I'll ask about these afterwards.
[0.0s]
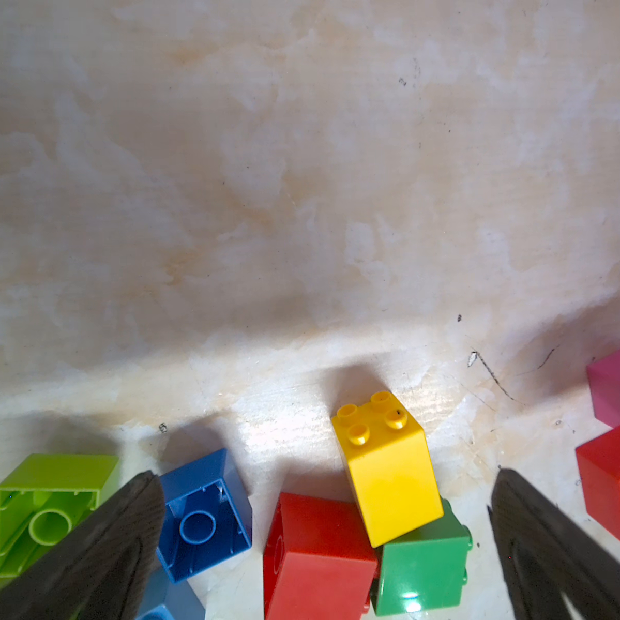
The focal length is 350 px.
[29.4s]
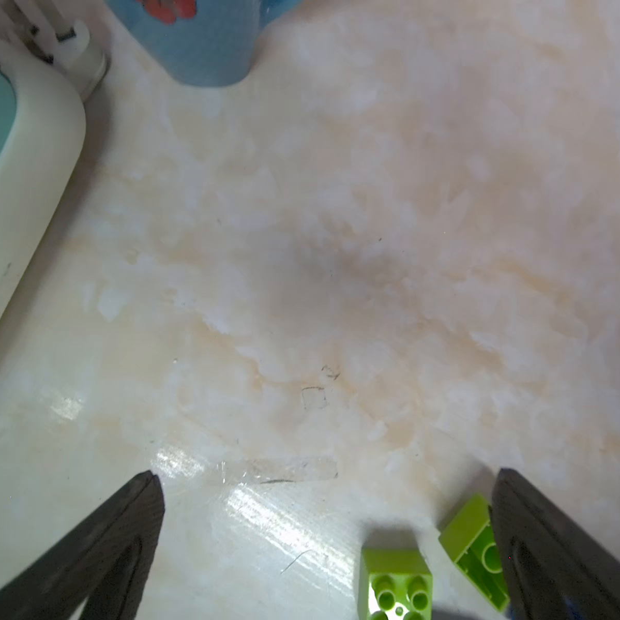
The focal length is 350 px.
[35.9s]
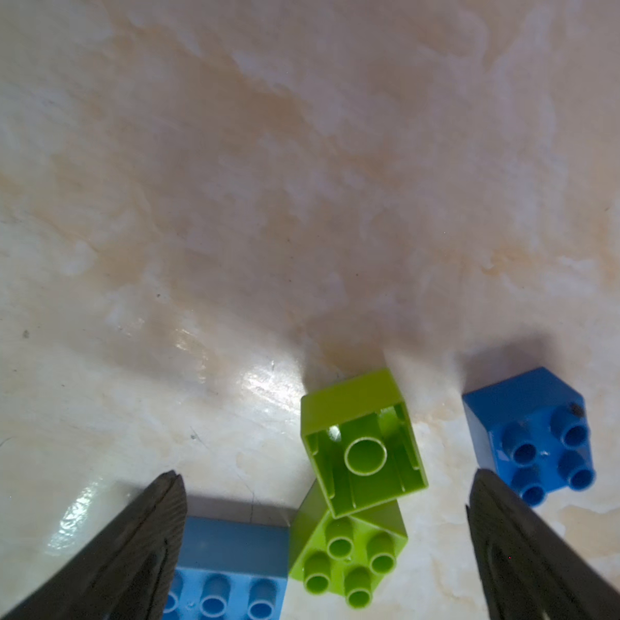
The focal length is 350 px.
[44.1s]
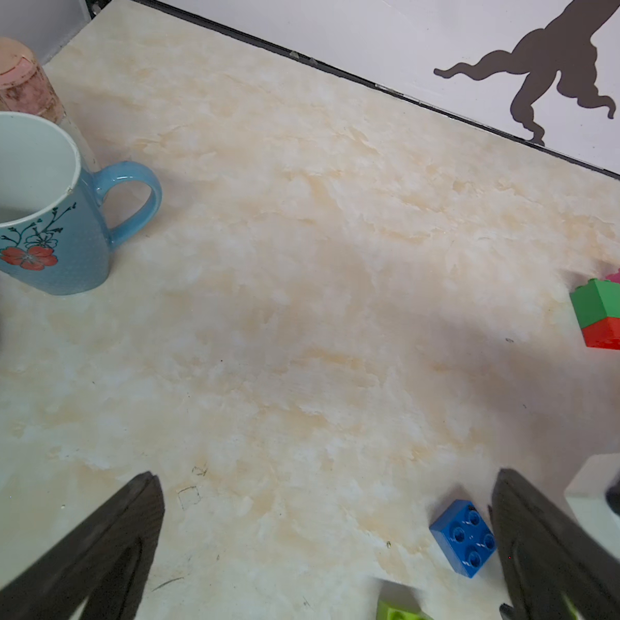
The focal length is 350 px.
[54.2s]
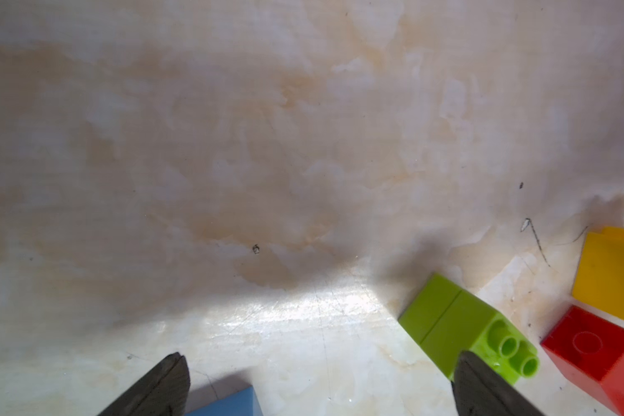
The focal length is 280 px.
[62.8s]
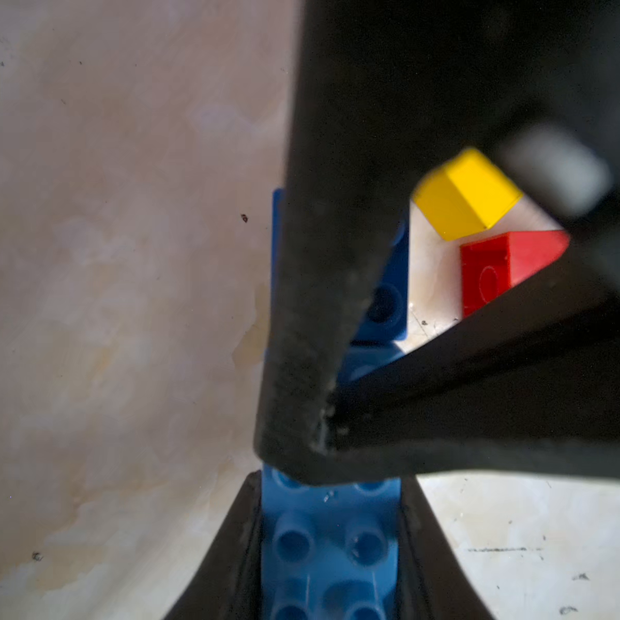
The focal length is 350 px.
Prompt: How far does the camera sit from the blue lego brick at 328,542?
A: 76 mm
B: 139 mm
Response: A

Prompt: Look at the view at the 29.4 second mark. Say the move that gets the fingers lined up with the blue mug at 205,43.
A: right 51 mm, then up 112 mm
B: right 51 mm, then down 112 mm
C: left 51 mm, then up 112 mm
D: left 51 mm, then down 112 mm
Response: C

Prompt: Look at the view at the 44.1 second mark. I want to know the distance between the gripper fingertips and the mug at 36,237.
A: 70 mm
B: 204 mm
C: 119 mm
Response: B

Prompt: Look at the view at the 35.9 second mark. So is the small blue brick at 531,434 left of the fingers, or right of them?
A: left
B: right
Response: B

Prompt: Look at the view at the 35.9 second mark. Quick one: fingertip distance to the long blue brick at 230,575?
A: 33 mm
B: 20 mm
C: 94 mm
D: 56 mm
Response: D

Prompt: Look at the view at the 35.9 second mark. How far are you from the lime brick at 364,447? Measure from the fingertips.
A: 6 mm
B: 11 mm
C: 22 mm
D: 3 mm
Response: C

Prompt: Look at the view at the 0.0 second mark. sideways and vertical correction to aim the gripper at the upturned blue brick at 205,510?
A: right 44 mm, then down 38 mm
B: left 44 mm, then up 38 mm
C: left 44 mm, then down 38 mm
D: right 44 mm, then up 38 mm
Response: C

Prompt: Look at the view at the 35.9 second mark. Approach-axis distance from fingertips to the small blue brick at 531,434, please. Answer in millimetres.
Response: 18 mm

